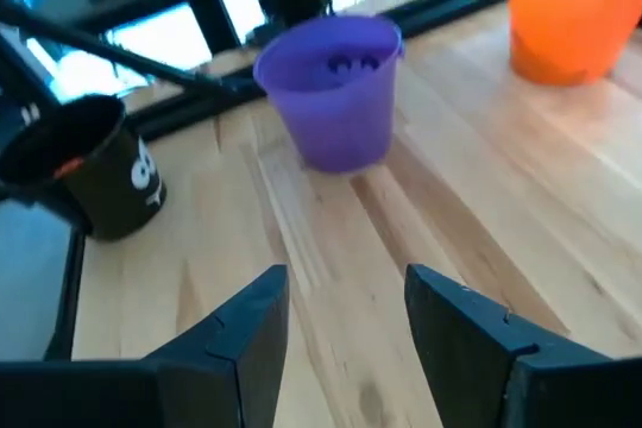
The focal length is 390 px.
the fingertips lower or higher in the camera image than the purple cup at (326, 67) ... lower
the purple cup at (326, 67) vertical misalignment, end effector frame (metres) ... 0.059 up
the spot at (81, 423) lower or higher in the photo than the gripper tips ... lower
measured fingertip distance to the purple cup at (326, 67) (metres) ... 0.404
